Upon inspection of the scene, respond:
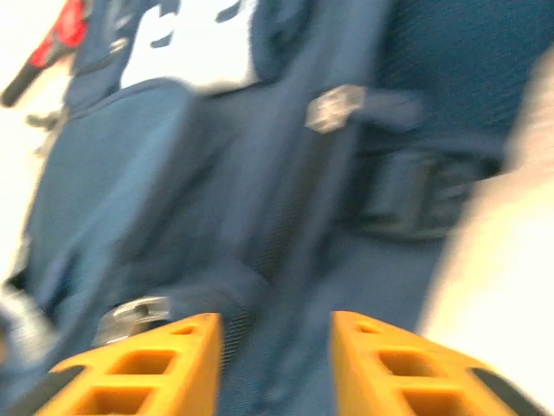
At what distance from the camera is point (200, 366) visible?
0.235 feet

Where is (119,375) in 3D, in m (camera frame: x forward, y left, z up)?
(0.061, 0.028, -0.031)

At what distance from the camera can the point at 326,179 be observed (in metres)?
0.140

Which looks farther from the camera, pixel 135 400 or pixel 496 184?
pixel 496 184

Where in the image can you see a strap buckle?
[415,195]

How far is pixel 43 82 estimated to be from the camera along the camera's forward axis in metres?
0.484

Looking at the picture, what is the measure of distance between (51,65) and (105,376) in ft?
1.735

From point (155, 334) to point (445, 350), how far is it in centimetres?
6.3

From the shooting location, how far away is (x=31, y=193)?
1.546 ft

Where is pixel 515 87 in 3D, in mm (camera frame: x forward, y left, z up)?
(140, -99, 49)

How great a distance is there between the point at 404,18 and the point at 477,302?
0.424 feet

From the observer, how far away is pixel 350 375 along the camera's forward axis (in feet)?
0.243

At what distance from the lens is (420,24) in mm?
143

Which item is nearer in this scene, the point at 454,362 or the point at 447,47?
the point at 454,362

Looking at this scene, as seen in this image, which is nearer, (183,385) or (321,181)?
(183,385)

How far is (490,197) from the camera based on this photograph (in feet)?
0.518

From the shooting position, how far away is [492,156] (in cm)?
14.4
